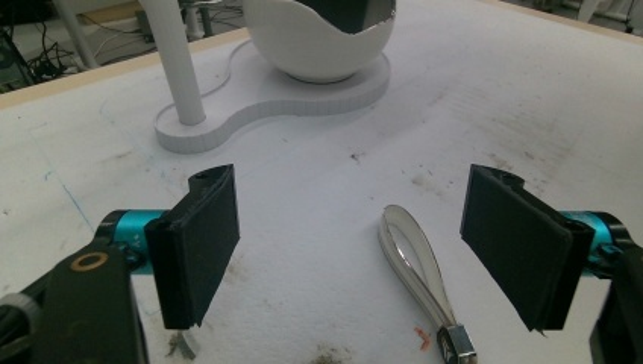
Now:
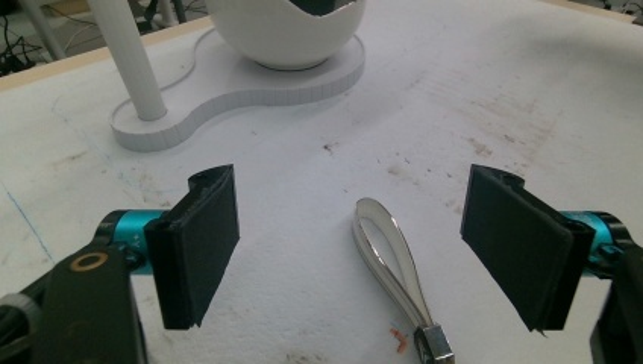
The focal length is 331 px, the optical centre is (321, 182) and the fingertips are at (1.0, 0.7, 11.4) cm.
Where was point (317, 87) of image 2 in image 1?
[345, 99]
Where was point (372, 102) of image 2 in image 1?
[396, 116]
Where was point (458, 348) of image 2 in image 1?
[480, 348]
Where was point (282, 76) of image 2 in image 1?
[312, 88]
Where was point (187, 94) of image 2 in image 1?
[223, 102]
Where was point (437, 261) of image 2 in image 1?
[459, 267]
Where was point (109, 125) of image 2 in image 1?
[153, 127]
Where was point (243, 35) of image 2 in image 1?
[277, 48]
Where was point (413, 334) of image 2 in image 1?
[437, 333]
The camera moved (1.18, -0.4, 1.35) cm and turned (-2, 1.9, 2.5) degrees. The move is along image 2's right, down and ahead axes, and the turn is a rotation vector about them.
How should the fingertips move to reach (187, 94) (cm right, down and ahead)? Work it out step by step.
In image 1: (223, 102)
Lens distortion: small, but the shift is too small to rely on once the turn is undone
Depth ≈ 26.5 cm
Right of the camera ≈ -10.9 cm
Down from the camera ≈ -7.1 cm
From the fingertips = (right, down, depth) - fingertips = (-10.9, -7.1, 26.5) - (1.0, 0.7, 11.4) = (-11.9, -7.8, 15.1) cm
Would closing now pinch that exact spot? no
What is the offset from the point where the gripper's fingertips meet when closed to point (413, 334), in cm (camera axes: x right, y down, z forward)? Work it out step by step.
In image 1: (437, 333)
Lens distortion: small
With the camera's turn undone = (437, 333) rotated by (2, -1.9, -2.5) degrees = (429, 313)
Parallax in y = 313 - 334 = -21 px
Pixels from centre = 313 - 182 = 131 px
Depth = (focal length · move down - pixels from centre · move ahead) / parallax = (331 · (-0.4) - 131 · 1.35) / (-21) = (-132.4 - 176.85) / (-21) = -309.25 / (-21) = 14.7 cm
Right of the camera = (x - centre x) · depth / focal length = (413 - 321) · 14.7 / 331 = 4.1 cm
Down from the camera = (y - centre y) · depth / focal length = (334 - 182) · 14.7 / 331 = 6.8 cm
From the fingertips = (right, down, depth) - fingertips = (4.1, 6.8, 14.7) - (1.0, 0.7, 11.4) = (3.1, 6.1, 3.3) cm
Would closing now pinch that exact spot? no
